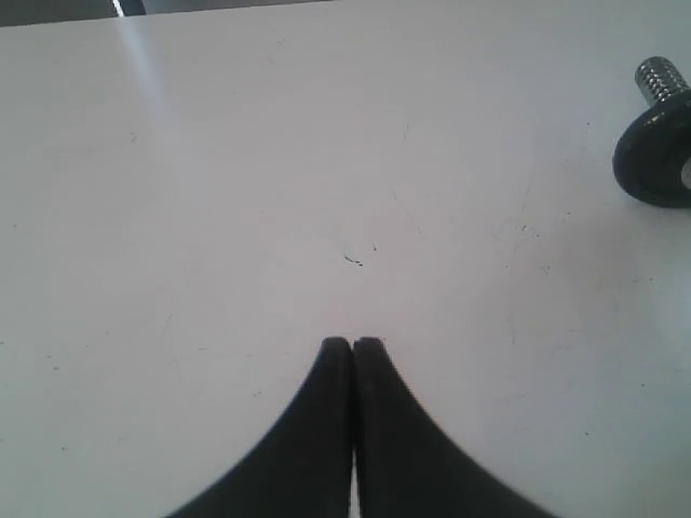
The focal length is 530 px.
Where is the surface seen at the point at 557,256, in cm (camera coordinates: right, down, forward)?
(12.0, 1.2, 29.9)

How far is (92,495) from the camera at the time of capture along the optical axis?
0.219 meters

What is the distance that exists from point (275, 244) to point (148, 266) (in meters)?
0.077

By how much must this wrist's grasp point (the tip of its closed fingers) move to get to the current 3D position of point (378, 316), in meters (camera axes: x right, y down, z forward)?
(0.017, 0.011, 0.157)

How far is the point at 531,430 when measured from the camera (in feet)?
0.736

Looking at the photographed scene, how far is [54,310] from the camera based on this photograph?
299 millimetres

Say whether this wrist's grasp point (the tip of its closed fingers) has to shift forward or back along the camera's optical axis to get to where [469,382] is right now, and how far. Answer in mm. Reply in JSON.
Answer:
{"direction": "forward", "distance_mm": 124}

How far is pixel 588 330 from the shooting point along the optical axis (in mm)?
260

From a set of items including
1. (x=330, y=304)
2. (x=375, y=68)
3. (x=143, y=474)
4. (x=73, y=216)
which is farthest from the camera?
(x=375, y=68)

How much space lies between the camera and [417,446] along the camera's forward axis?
0.246 ft

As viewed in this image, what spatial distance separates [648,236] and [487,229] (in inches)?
3.46

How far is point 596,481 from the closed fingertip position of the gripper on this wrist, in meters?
0.144

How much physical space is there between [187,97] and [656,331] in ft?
1.345

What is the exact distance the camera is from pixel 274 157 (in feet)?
1.313

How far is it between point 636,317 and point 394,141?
0.207 metres

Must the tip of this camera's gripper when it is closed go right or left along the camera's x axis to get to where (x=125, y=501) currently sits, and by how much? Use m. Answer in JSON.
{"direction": "left", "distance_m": 0.089}

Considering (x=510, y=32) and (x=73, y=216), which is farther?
(x=510, y=32)

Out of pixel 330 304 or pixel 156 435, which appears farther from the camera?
pixel 330 304

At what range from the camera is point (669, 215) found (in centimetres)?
31.7

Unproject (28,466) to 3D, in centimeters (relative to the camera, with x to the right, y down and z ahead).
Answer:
(-13.5, 10.0, 23.1)

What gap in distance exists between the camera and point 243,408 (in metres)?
0.243

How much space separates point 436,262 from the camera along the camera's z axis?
0.993 feet

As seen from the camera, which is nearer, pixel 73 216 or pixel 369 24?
pixel 73 216

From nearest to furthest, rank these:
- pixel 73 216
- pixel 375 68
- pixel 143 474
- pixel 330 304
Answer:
pixel 143 474 < pixel 330 304 < pixel 73 216 < pixel 375 68

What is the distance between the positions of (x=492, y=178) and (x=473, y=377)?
0.518 ft

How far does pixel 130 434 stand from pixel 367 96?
1.065ft

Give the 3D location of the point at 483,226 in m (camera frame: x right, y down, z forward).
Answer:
(0.085, -0.005, 0.323)
